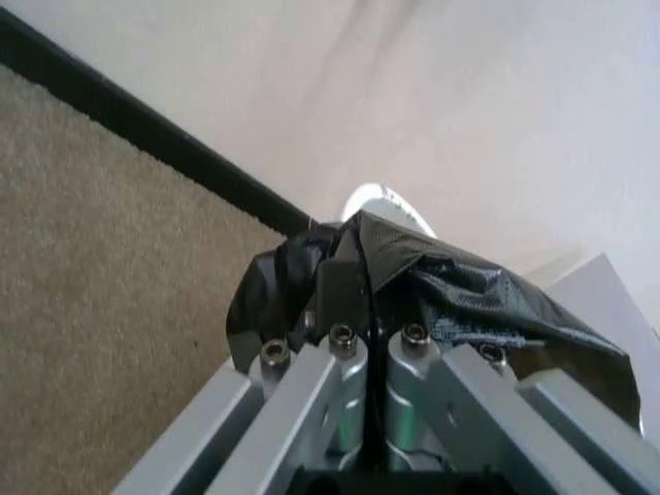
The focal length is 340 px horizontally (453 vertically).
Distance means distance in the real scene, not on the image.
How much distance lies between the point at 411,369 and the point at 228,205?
0.500 m

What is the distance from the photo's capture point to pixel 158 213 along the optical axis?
443 mm

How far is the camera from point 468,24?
43.3cm

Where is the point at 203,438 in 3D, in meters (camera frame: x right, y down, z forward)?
(-0.025, 0.028, 0.065)

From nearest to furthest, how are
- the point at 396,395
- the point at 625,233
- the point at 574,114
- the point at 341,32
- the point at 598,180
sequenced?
1. the point at 396,395
2. the point at 341,32
3. the point at 574,114
4. the point at 598,180
5. the point at 625,233

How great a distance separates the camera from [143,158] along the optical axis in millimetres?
458

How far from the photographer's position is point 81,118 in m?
0.413

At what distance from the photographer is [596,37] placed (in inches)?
18.72

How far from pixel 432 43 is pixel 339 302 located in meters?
0.425

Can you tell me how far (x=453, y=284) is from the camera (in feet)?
0.396

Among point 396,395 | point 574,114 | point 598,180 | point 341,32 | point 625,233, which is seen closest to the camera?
point 396,395

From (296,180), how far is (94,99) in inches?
11.22

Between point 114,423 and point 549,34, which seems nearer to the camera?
point 114,423

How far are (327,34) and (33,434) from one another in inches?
16.62

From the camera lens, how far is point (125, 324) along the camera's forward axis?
14.14 inches

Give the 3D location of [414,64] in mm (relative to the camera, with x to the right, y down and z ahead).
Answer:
(118, -193, 459)

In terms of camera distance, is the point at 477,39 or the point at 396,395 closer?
the point at 396,395

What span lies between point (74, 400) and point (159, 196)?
22.1cm

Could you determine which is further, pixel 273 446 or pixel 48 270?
pixel 48 270

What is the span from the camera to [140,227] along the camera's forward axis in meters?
0.417

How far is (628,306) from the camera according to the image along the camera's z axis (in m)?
0.797

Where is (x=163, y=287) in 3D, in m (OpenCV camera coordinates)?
(-0.204, 0.034, 0.408)

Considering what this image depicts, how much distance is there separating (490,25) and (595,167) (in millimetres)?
395
